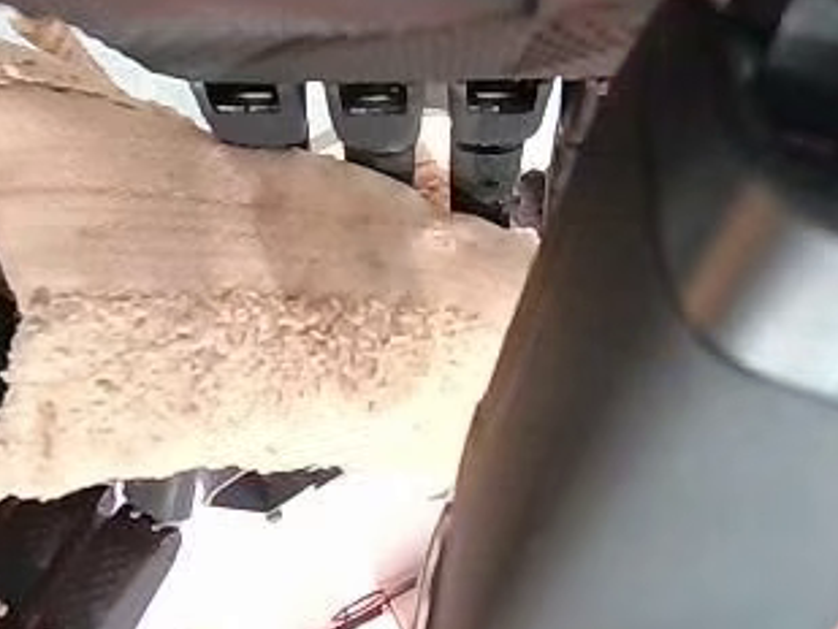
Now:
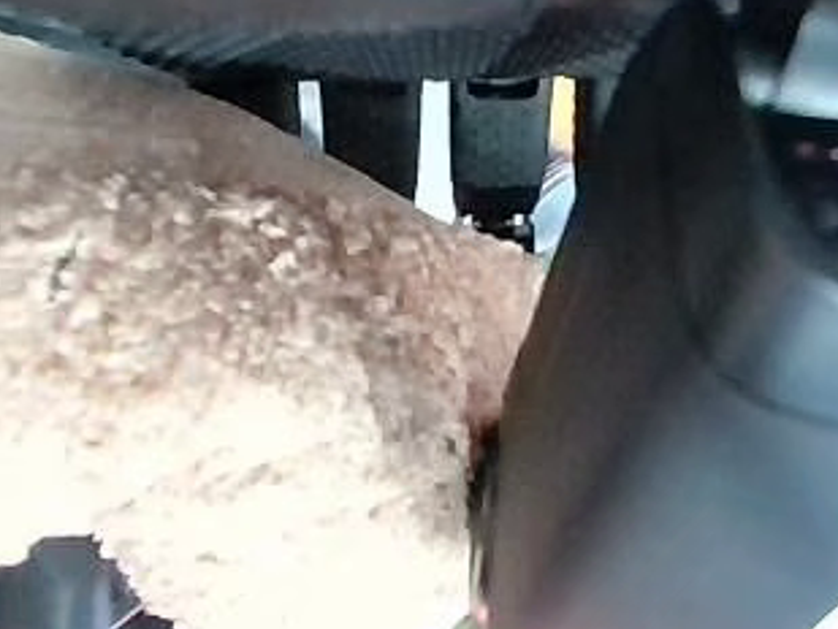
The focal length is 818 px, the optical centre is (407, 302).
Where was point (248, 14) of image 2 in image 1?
on the gripper
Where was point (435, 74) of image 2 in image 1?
on the gripper
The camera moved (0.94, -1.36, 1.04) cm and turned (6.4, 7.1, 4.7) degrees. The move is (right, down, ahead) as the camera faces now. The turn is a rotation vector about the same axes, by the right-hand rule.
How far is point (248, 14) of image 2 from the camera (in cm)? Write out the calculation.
In image 1: it moves with the camera, so can't triangulate
Estimated depth ≈ 6.5 cm
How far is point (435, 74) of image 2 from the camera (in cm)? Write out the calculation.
In image 1: it moves with the camera, so can't triangulate
Estimated depth ≈ 7.8 cm
